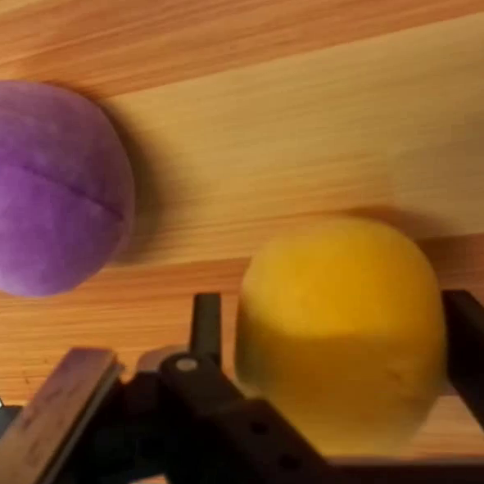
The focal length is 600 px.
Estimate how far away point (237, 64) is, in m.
0.170
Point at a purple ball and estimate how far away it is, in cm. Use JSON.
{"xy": [10, 170], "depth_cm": 15.0}
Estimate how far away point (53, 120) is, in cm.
16.4
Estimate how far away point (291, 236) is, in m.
0.158
